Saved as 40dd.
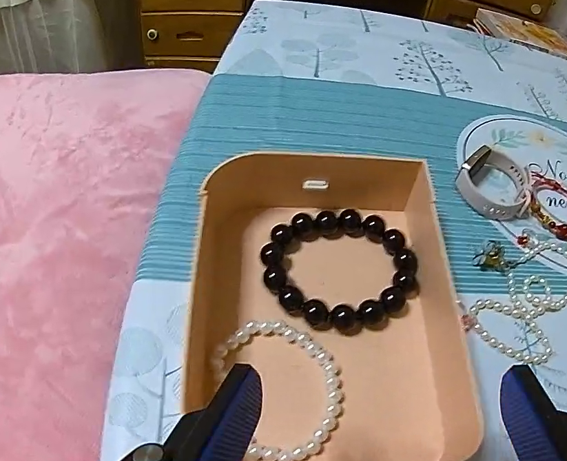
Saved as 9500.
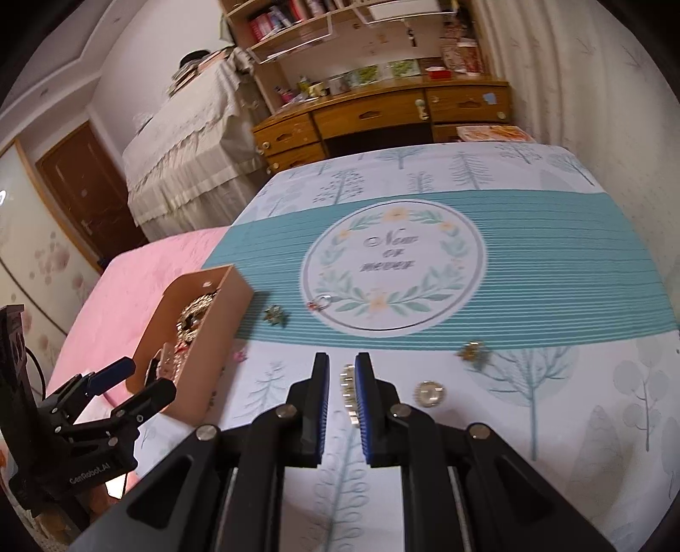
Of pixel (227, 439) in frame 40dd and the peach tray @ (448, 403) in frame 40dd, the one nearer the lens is pixel (227, 439) in frame 40dd.
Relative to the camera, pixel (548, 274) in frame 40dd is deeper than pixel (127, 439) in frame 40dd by 7 cm.
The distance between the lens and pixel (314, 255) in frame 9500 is 31 cm.
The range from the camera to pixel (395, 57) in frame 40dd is 44 cm.
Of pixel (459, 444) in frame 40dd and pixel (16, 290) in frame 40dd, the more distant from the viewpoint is pixel (16, 290) in frame 40dd.
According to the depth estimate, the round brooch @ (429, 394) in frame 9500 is 17 cm from the camera.
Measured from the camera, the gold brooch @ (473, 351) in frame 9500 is 16 cm away.
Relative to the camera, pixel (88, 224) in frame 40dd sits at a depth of 44 cm.
